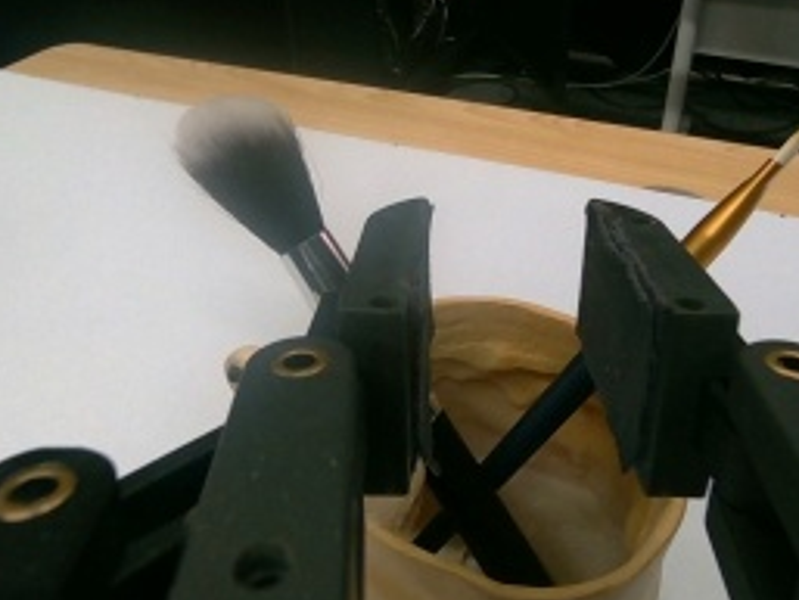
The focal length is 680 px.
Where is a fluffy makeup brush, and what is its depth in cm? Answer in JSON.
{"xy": [237, 141], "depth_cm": 13.2}
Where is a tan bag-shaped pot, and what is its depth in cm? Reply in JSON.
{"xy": [598, 530], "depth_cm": 18.1}
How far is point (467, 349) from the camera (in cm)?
16.6
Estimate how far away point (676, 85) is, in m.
1.539
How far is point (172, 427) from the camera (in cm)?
23.4
